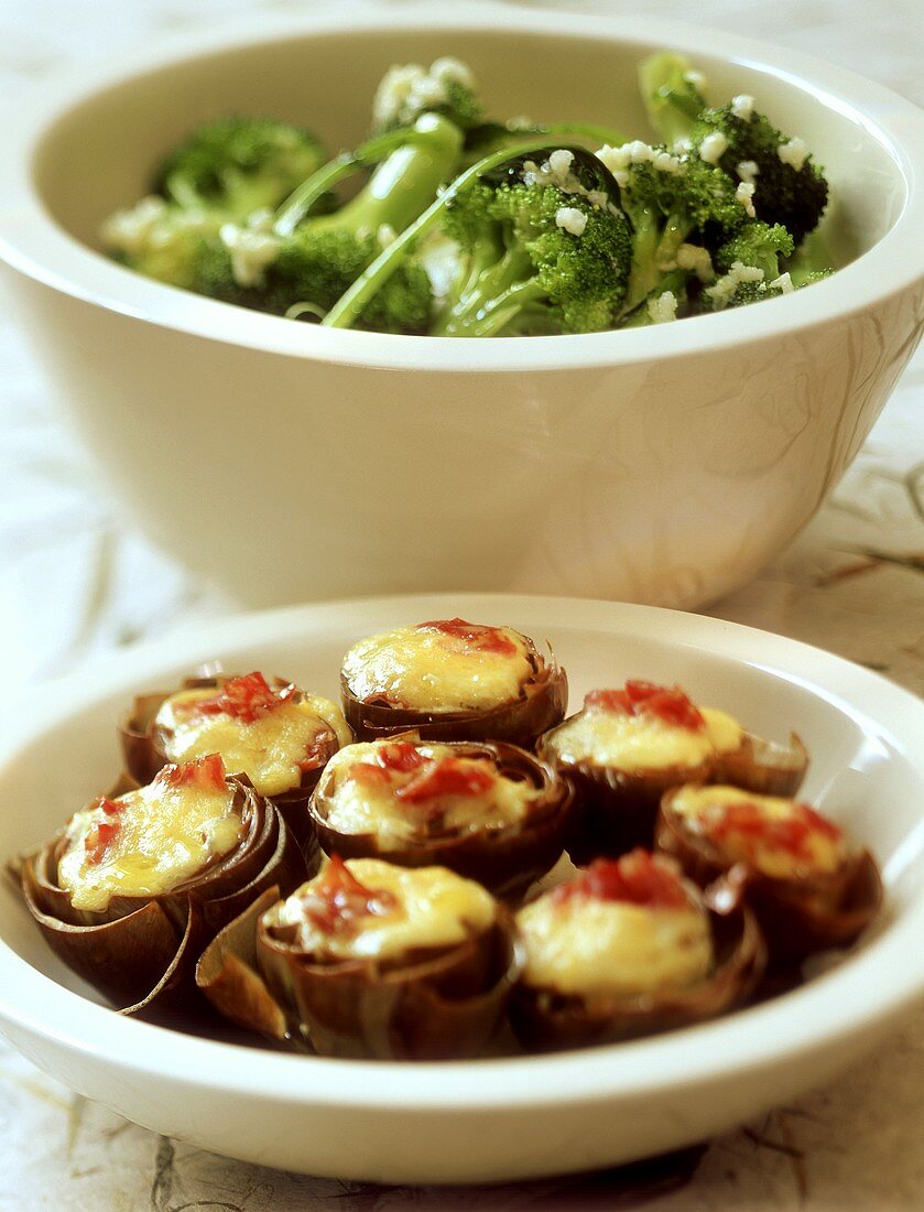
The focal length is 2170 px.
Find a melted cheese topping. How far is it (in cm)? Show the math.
Location: (402, 921)
Opposite edges: (267, 923), (495, 901)
Span in pixels = sqrt((495 - 267)^2 + (923 - 901)^2) = 229 px
True span: about 4.4 cm
Distance = focal length * true span / span in pixels = 2170 * 4.4 / 229 = 41.7 cm
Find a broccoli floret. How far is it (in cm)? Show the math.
Location: (520, 246)
Opposite edges: (326, 316), (623, 217)
Span in pixels = sqrt((623 - 326)^2 + (316 - 217)^2) = 313 px
True span: about 8.0 cm
Distance = focal length * true span / span in pixels = 2170 * 8.0 / 313 = 55.5 cm
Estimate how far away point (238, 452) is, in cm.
53.5
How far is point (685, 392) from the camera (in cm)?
50.2
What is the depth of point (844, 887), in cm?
41.3
